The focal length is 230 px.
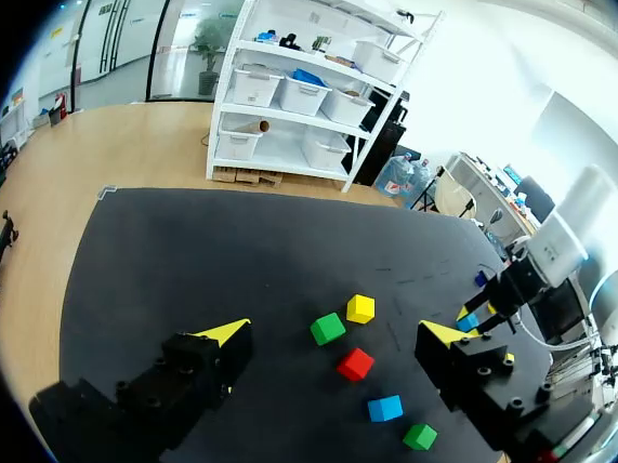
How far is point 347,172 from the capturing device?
184.4 centimetres

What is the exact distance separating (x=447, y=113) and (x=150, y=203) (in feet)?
9.912

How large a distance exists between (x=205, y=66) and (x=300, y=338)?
10.619ft

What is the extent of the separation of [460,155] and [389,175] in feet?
4.340

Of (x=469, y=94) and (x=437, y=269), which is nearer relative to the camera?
(x=437, y=269)

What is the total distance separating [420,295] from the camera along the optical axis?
384mm

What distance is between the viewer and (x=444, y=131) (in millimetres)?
2319

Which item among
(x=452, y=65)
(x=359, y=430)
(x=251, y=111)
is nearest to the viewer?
(x=359, y=430)

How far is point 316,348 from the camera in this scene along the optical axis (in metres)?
0.265

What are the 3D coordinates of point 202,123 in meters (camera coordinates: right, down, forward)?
(-1.133, -1.121, 2.013)

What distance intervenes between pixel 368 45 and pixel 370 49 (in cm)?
4.8

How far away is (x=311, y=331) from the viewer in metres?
0.280

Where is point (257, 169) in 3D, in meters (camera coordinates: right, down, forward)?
(-0.391, -0.460, 1.622)

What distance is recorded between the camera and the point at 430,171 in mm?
1975

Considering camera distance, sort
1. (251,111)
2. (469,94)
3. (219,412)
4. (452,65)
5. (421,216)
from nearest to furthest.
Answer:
(219,412), (421,216), (251,111), (452,65), (469,94)

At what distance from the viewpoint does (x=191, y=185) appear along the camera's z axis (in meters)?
1.400

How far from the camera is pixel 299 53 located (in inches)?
39.82

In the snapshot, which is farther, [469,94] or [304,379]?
[469,94]

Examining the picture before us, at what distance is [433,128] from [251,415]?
3.012m

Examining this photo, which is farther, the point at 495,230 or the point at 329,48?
the point at 495,230

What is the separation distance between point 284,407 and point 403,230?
1.479 feet

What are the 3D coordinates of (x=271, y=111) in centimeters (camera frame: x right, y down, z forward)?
(-24.5, -72.5, 124.0)

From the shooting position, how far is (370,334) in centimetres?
29.9
